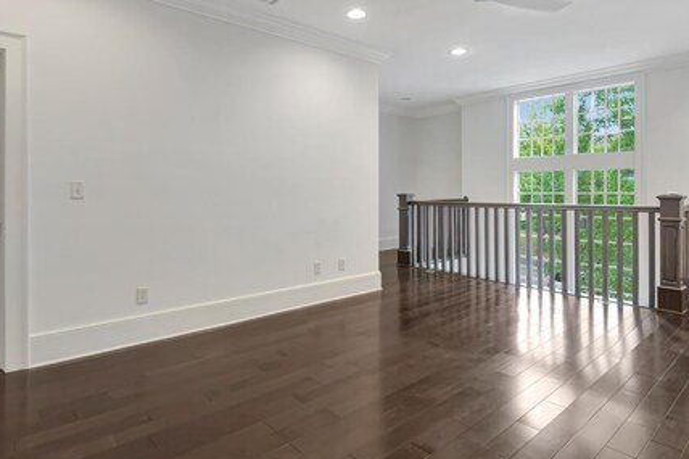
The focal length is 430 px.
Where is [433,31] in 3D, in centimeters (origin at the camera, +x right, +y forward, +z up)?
(91, 418, 199)

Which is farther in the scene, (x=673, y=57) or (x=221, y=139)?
(x=673, y=57)

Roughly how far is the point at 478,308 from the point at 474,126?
13.6 feet

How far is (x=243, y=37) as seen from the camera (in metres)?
3.80

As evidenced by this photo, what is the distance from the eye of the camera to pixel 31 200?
2.94m

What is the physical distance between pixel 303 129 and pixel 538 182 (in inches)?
164

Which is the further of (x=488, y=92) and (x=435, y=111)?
(x=435, y=111)

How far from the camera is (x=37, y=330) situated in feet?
9.90

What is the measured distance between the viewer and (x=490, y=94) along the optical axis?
6.90 meters

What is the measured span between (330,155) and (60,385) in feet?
9.54

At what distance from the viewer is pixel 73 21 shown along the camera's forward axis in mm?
3008

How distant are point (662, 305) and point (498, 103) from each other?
4.08 metres

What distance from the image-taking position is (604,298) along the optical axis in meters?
4.23

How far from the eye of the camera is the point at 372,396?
247 centimetres

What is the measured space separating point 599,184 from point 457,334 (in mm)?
3953

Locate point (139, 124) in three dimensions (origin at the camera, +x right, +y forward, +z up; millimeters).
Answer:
(-1533, 3313, 801)

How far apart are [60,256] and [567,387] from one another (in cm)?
333

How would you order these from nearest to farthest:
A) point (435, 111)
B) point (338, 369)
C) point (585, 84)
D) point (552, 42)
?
point (338, 369), point (552, 42), point (585, 84), point (435, 111)

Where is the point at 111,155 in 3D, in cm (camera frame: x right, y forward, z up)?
(-167, 321, 55)

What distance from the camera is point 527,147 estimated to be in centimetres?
667

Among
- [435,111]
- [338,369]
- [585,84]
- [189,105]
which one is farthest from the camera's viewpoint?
[435,111]

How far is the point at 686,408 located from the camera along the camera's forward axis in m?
2.23
